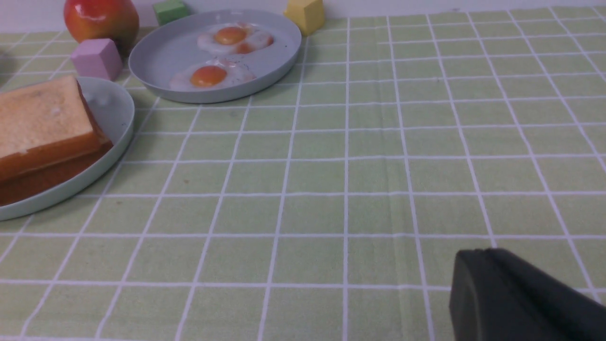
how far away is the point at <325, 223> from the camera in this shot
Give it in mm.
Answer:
It's roughly 306mm from the lens.
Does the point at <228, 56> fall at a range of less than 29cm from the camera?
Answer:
no
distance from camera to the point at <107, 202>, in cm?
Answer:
I'd say 34cm.
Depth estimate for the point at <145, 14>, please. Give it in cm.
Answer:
I'd say 57cm.
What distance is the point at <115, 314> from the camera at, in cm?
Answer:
27cm or so.
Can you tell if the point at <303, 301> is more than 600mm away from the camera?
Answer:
no
